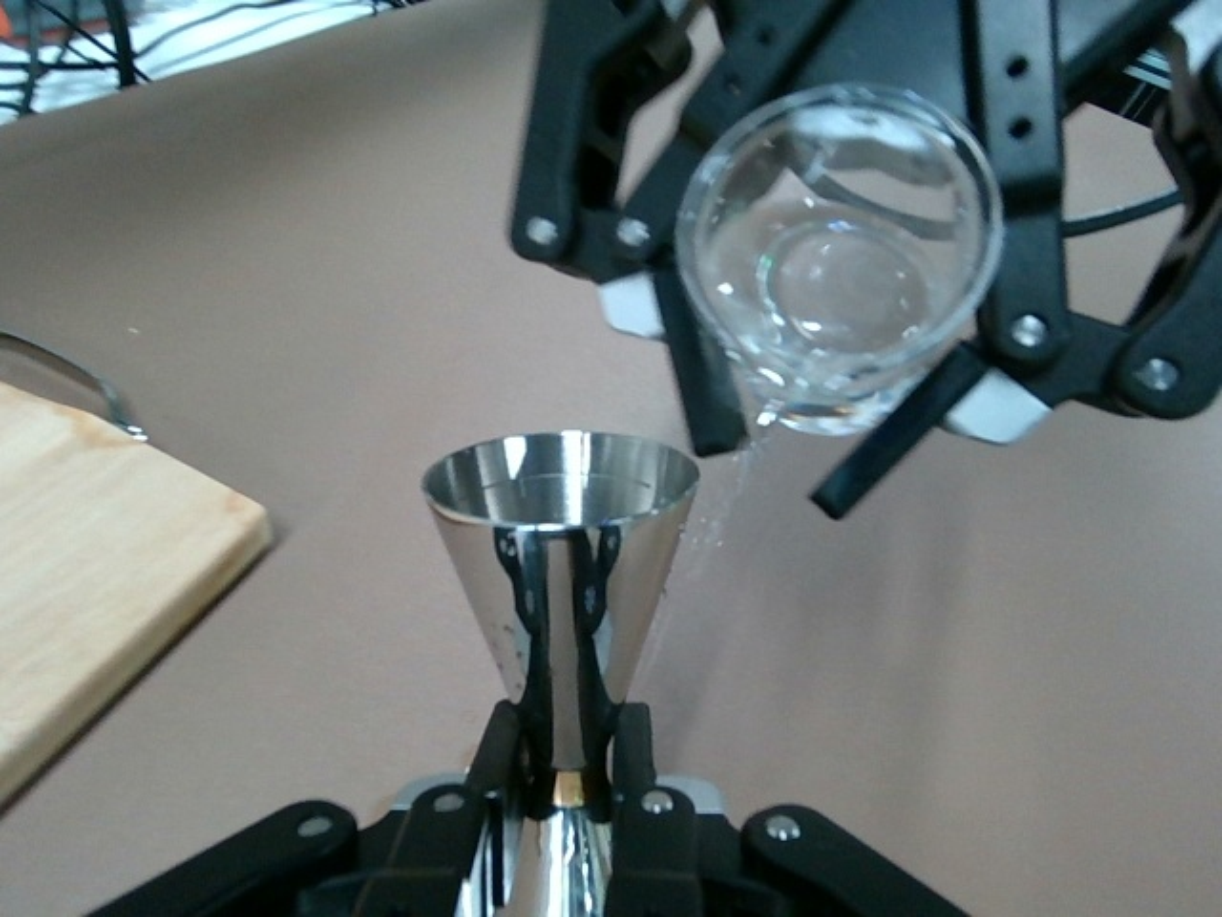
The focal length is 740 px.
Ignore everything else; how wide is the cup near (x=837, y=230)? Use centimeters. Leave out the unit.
5.4

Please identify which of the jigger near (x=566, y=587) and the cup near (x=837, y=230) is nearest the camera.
jigger

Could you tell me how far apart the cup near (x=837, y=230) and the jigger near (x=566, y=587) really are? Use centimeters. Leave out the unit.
8.2

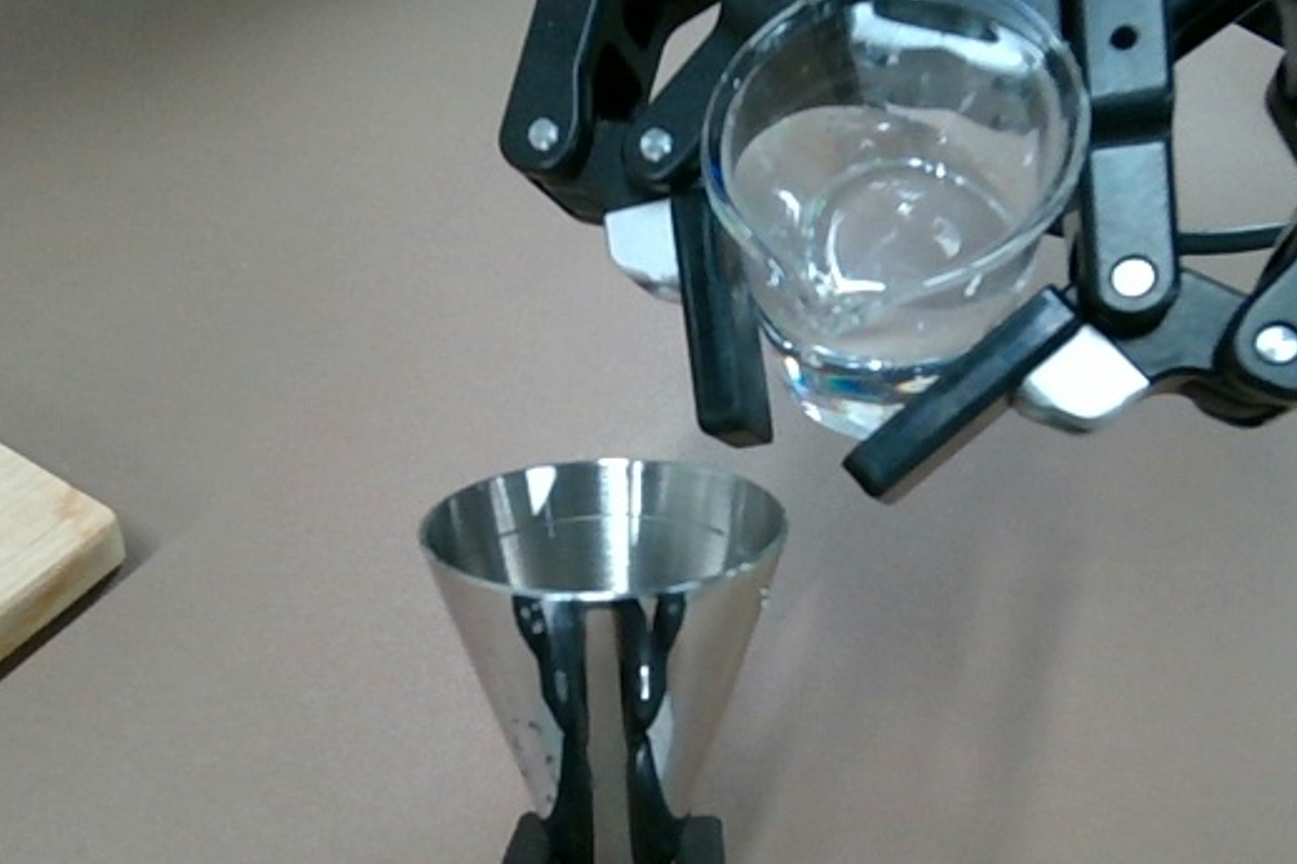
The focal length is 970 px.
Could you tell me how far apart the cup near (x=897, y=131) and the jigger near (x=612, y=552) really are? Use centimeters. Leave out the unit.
7.8

